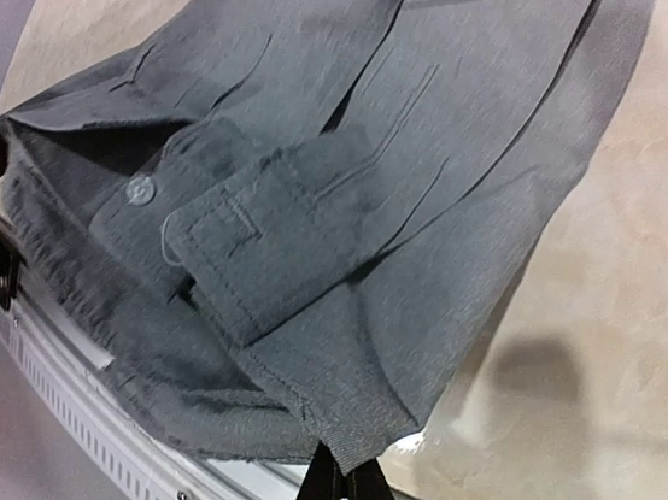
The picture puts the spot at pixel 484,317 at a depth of 0.141 metres.
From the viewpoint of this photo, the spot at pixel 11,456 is 0.371 metres away.
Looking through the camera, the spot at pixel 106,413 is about 0.262 metres away.
